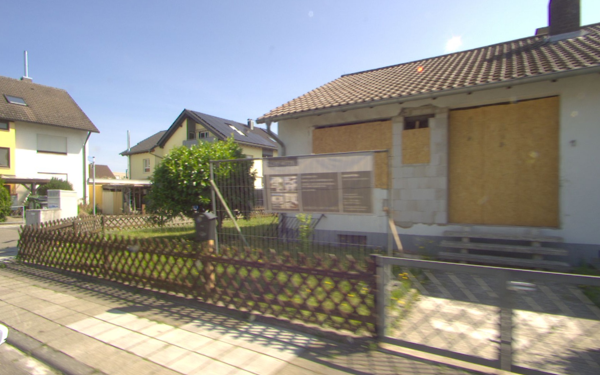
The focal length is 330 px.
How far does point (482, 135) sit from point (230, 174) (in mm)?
5852

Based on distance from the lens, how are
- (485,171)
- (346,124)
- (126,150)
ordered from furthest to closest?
(126,150) → (346,124) → (485,171)

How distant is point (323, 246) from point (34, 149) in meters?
26.7

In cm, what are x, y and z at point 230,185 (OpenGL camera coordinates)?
(-177, 5, -855)

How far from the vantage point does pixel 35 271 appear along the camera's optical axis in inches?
257

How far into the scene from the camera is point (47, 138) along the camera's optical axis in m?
25.7

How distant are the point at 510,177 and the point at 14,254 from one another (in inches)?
466

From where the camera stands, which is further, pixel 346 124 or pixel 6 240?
pixel 6 240

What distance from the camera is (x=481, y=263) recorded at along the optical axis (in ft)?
19.5

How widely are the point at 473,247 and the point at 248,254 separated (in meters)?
4.46

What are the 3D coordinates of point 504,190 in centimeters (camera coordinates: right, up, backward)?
(430, -6, -697)

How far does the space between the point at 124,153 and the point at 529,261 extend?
45.8m

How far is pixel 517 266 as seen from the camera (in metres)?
5.68

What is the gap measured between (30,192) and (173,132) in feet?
55.8

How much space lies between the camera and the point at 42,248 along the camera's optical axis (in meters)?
6.86

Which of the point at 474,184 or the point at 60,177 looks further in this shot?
the point at 60,177

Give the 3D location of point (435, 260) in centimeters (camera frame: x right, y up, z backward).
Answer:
(256, -133, -623)

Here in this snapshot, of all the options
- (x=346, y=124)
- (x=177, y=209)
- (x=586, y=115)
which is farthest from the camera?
(x=346, y=124)

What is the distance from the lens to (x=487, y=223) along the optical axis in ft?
23.4

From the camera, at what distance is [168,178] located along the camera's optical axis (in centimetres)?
831

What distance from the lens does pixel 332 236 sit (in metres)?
8.68

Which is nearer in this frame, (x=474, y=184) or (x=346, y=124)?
(x=474, y=184)

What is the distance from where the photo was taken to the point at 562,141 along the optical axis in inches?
246
